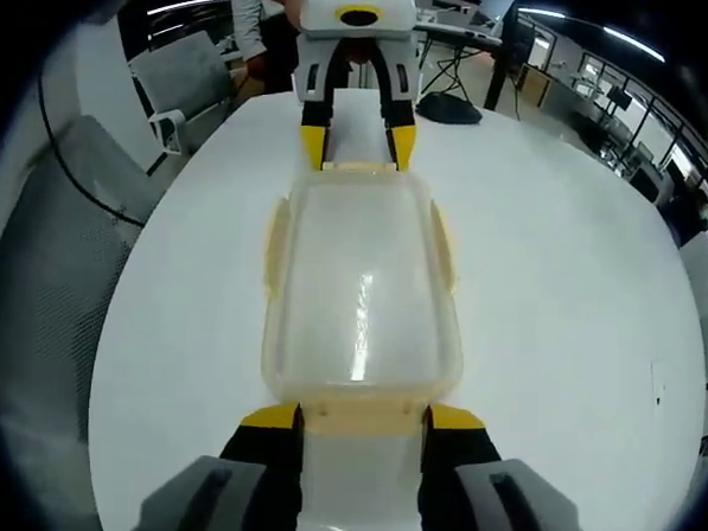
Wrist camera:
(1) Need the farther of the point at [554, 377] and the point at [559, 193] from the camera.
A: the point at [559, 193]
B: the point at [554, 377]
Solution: A
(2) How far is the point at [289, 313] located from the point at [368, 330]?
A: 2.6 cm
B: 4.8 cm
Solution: B
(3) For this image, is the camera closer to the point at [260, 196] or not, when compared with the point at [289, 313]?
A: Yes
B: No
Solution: B
